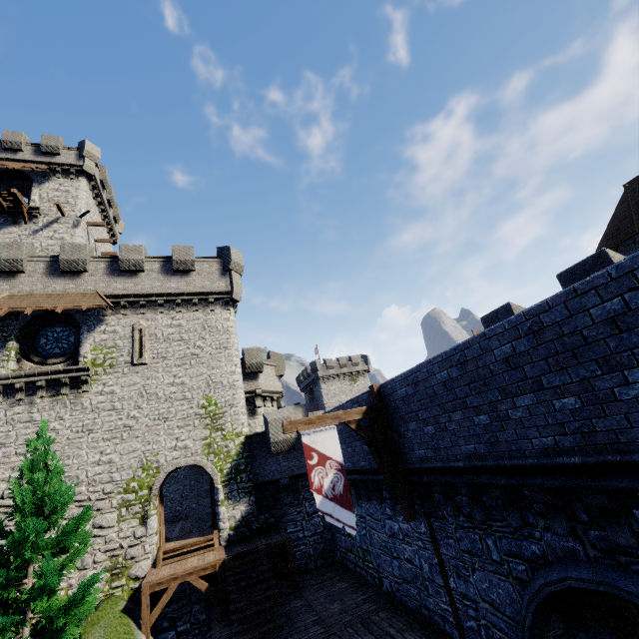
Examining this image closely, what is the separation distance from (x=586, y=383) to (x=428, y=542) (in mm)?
7276

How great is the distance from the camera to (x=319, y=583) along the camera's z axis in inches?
559

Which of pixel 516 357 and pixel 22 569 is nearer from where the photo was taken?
pixel 516 357

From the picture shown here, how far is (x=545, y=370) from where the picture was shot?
218 inches

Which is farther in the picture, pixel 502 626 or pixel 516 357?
pixel 502 626

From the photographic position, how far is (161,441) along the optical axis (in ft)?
56.2

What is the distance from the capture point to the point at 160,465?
16.7 meters

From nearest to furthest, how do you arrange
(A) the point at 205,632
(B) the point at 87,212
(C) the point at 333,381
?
(A) the point at 205,632
(B) the point at 87,212
(C) the point at 333,381

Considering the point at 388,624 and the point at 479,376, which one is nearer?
the point at 479,376

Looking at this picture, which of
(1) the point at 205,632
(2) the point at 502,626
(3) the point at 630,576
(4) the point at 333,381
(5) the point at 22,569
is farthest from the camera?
(4) the point at 333,381

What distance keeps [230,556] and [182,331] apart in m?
12.2

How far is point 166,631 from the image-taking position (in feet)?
44.5

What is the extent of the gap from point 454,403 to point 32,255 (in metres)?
23.6

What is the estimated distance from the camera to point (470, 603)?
8133 mm

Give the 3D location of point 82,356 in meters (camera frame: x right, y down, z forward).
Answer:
(-12.98, 2.05, 17.48)

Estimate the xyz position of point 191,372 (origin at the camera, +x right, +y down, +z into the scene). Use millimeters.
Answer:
(-7655, 3187, 19062)

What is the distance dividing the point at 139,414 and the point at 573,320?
62.9 ft

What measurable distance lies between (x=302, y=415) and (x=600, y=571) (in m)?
51.6

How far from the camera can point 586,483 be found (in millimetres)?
5090

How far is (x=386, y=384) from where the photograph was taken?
10227 millimetres

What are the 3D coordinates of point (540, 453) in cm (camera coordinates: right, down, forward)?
(395, 240, 570)

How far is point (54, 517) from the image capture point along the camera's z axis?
8.75 metres

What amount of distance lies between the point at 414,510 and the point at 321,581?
7672mm
